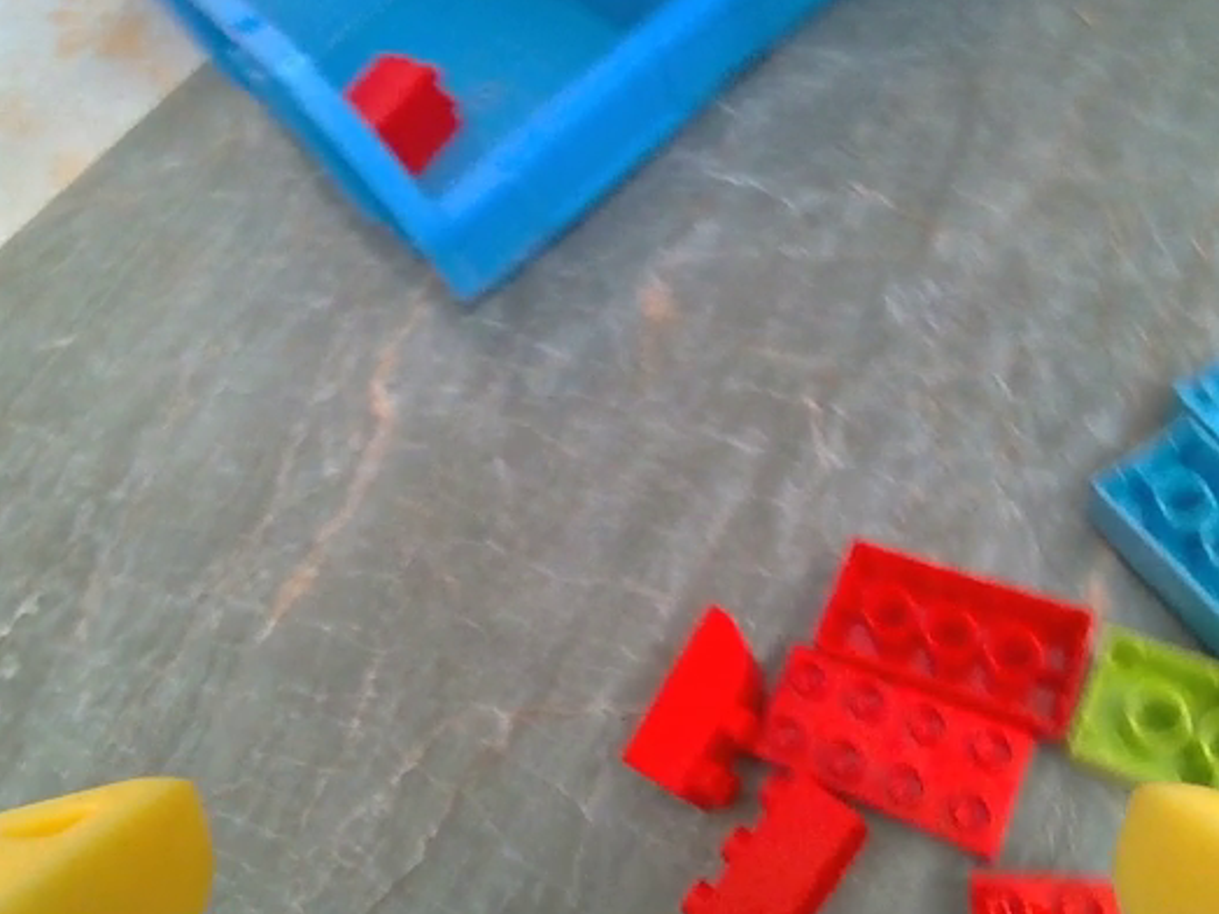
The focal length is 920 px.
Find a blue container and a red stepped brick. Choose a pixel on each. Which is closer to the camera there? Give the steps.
Blue container: pixel (579, 38), depth ~ 41.1 cm
Red stepped brick: pixel (998, 647), depth ~ 23.4 cm
Comparison: 23.4 < 41.1
Closer to the camera: red stepped brick
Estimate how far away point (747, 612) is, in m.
0.276
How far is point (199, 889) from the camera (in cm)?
9.3
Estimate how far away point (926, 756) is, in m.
0.226
